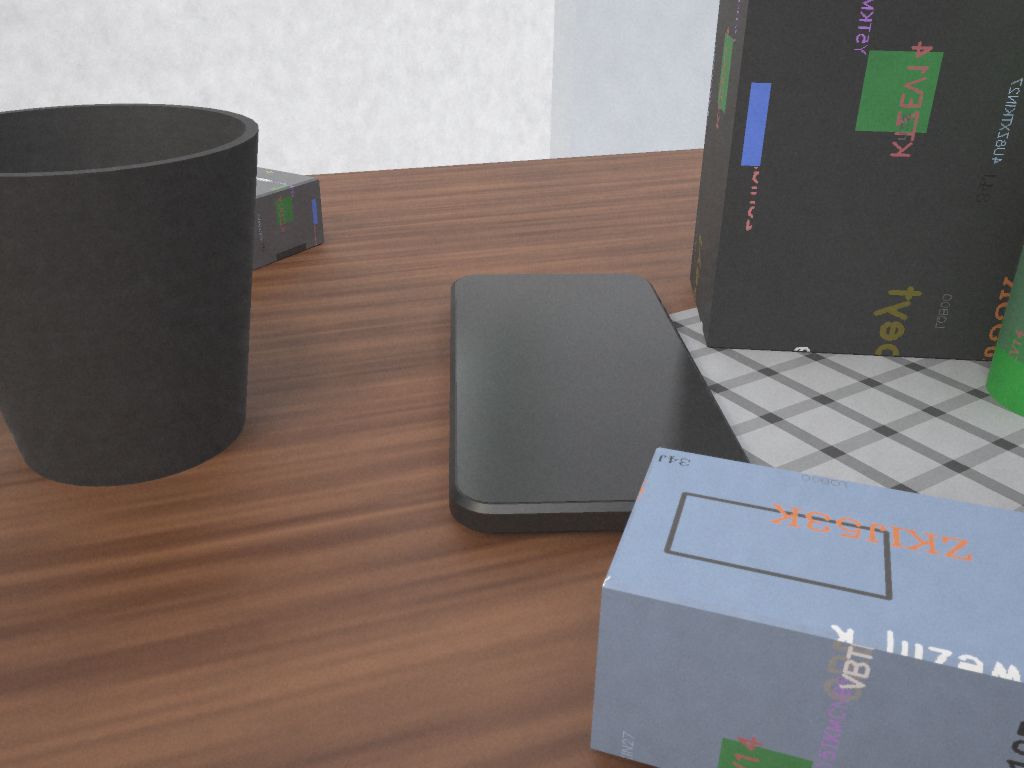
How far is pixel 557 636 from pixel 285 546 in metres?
0.07

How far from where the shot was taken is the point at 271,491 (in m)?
0.22

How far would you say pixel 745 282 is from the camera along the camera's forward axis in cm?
28.9

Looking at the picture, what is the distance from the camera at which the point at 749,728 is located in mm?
139

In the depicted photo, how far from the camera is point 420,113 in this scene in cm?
343.2

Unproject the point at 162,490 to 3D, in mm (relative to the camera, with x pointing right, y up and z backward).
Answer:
(-86, -26, -223)

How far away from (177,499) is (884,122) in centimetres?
22.0

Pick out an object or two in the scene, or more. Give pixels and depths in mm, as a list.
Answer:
- phone (567, 400): 248 mm

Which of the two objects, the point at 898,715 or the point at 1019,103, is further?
the point at 1019,103

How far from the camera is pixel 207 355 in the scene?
0.722 ft

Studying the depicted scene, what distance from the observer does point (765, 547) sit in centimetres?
14.5

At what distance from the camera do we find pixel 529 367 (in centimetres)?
26.6

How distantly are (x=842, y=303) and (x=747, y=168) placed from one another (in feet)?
0.18

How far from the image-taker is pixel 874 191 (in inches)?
10.72

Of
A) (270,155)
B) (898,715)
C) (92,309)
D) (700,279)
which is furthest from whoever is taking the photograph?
(270,155)

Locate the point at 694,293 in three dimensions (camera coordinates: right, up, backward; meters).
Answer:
(0.068, 0.034, -0.340)

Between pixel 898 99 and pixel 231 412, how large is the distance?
20.6 centimetres

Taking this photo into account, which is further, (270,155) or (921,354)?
(270,155)
